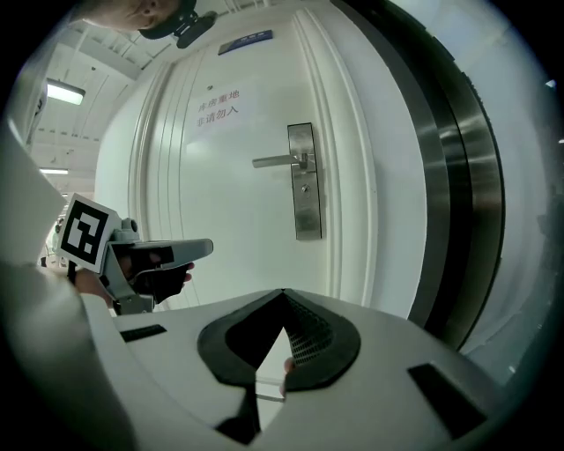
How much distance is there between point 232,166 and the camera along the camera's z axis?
0.379 m

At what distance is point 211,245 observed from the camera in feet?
0.613

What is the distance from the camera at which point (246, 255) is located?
40.0 cm

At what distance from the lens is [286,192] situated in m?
0.358

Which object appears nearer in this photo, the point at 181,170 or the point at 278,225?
the point at 278,225

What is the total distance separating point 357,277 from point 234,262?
1.194 feet

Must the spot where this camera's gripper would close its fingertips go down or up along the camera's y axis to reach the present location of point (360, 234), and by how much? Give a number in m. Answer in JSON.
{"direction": "up", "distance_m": 0.030}

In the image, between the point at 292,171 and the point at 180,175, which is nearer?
the point at 292,171

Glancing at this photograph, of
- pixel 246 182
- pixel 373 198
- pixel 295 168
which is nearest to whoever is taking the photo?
pixel 373 198

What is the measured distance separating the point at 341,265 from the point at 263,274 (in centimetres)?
22.8

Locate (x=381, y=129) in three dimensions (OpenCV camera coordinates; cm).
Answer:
(25.9, -25.3, 25.7)

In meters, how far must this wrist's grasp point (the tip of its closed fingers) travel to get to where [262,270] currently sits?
0.308

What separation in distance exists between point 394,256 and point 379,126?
1.142 feet

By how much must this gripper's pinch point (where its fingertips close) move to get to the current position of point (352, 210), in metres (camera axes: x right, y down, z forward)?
(0.173, -0.088, 0.186)

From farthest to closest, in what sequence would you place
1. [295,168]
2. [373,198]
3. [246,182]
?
[246,182]
[295,168]
[373,198]

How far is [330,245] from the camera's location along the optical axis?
332 mm

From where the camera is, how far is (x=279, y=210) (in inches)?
14.45

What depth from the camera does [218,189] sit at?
0.395 m

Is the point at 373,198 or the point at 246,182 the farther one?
the point at 246,182

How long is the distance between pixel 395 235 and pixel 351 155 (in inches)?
9.06

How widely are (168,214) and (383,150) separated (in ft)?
2.512

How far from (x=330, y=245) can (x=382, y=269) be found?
0.156 meters

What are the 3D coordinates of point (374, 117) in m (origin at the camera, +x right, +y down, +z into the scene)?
(0.245, -0.286, 0.253)

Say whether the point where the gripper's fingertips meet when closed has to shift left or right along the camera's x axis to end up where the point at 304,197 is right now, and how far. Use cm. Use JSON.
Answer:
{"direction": "right", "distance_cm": 6.4}

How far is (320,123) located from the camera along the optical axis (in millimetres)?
292

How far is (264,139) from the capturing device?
1.154 feet

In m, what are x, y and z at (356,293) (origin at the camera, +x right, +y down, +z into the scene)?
(0.199, 0.186, 0.310)
